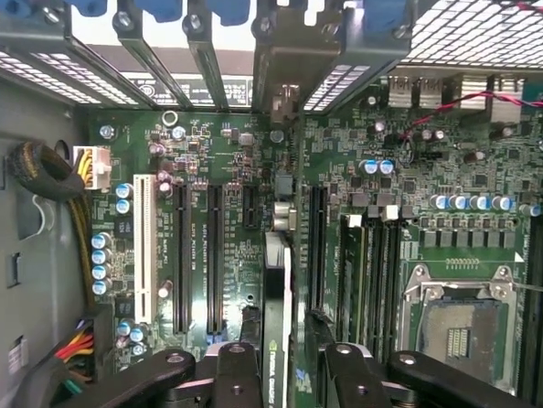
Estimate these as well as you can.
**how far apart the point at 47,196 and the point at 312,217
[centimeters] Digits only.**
13.9

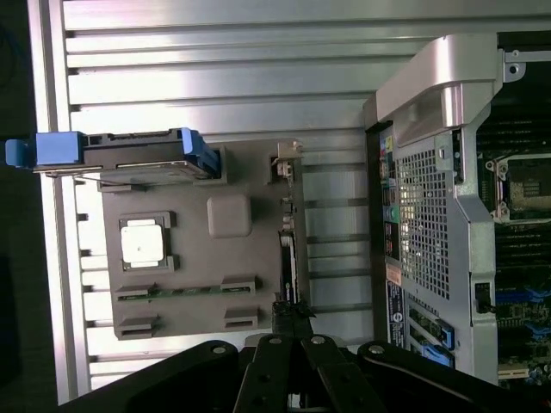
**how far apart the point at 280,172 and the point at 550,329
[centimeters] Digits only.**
34.7

